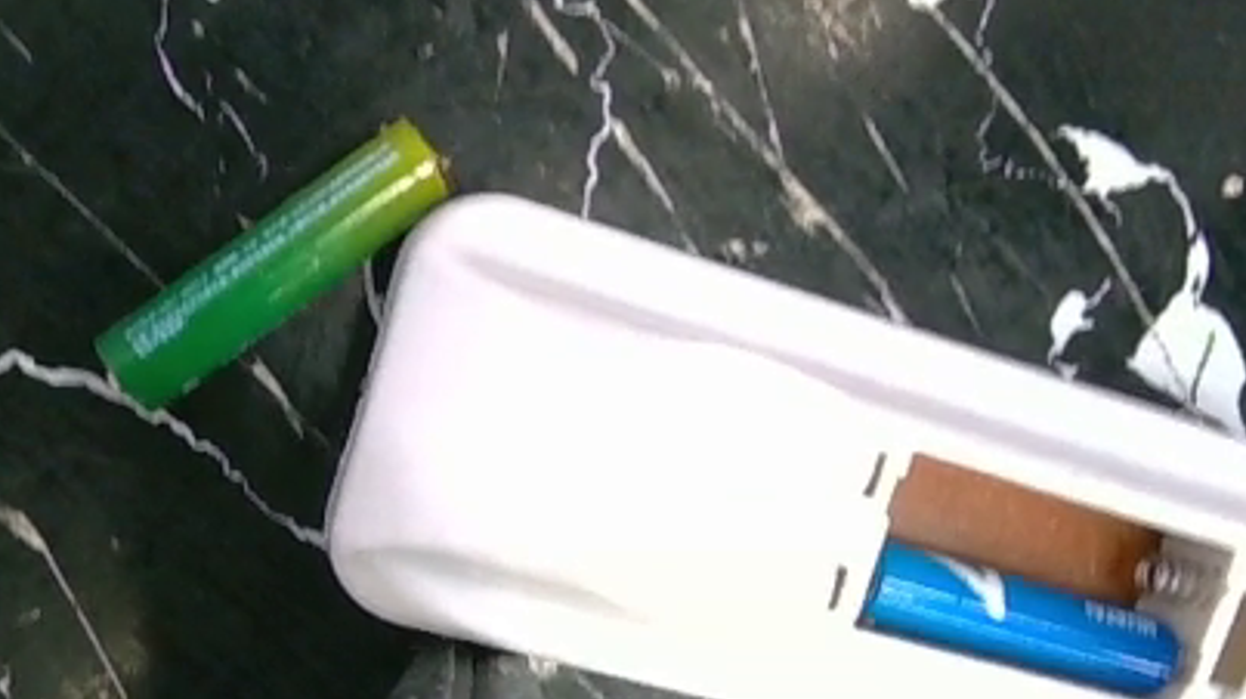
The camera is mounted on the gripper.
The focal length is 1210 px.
Q1. To wedge a folded napkin into the gap between the blue battery at column 944, row 601 and the green battery at column 388, row 184, which side of the green battery at column 388, row 184 should it go against, from the camera's view: left or right?
A1. right

Q2. Drawing a vertical line through the green battery at column 388, row 184, how many of the blue battery at column 944, row 601 and the green battery at column 388, row 184 lie strictly to its right in the picture: none or one?
A2. one

